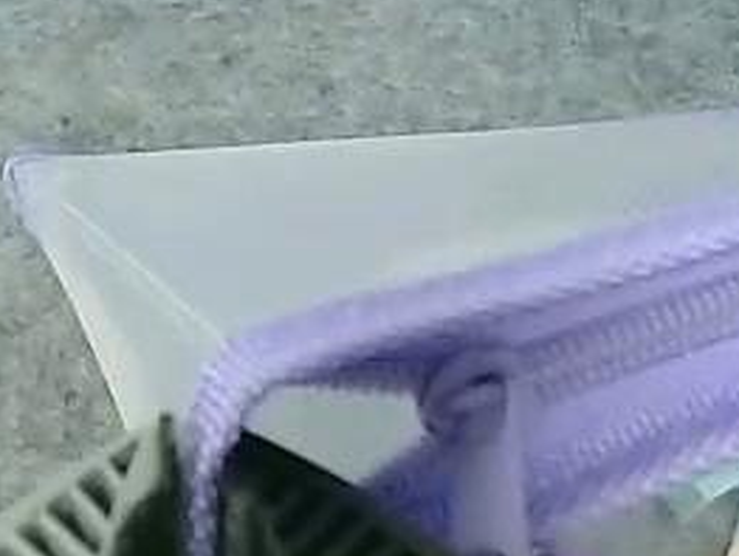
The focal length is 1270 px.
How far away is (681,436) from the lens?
12.9cm

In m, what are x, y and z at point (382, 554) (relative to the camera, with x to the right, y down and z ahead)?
(0.001, 0.022, 0.102)

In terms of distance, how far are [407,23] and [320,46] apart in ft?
0.094

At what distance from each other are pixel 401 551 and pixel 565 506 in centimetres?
2.6

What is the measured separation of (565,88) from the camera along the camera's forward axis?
1.227 feet

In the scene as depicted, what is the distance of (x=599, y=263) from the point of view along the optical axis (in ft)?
0.399

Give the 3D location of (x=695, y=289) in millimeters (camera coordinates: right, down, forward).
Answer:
(33, 1, 131)

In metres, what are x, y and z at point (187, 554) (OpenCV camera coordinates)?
(-0.017, 0.025, 0.116)

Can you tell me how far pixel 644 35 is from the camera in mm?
391

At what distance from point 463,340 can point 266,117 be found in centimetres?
23.7

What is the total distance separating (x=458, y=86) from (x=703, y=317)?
24.3 cm

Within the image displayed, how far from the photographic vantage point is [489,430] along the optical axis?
0.406 feet

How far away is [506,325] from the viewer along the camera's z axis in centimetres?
12.3

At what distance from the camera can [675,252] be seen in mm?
123

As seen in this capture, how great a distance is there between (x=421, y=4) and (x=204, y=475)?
0.947 feet

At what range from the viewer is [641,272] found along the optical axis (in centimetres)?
12.4

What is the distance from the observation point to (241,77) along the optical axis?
358 mm
